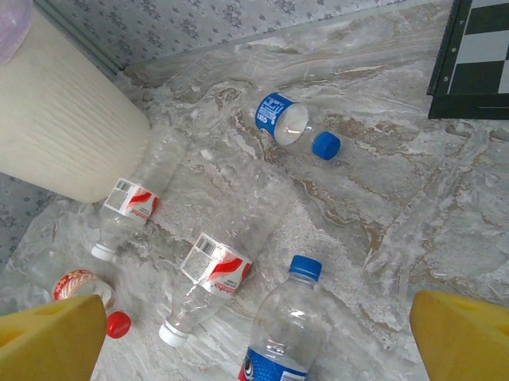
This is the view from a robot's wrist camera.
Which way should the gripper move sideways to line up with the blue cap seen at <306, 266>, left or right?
right

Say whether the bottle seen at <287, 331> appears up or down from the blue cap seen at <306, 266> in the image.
down

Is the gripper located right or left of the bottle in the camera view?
left

